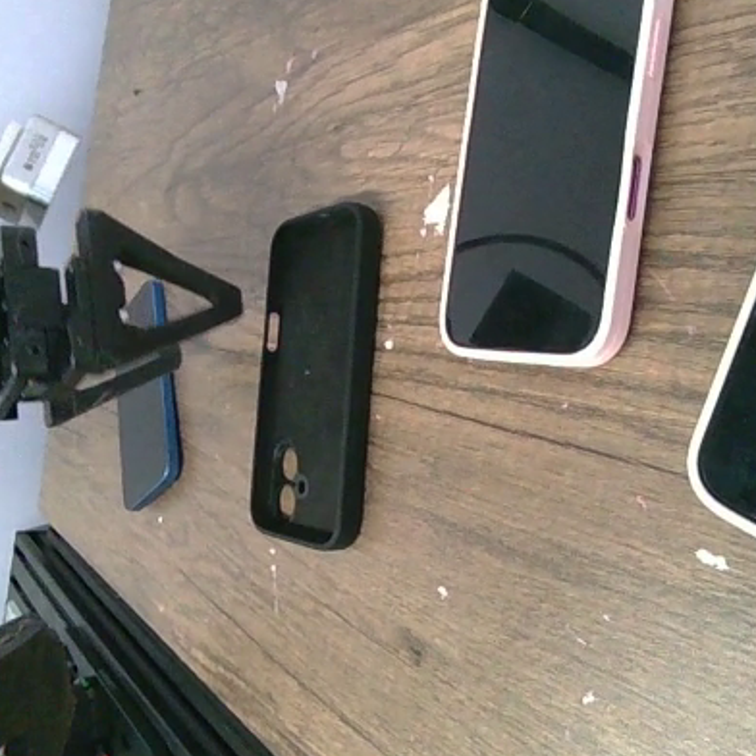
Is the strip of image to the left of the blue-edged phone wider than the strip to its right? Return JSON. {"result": "no"}
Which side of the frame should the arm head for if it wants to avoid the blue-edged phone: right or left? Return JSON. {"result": "right"}
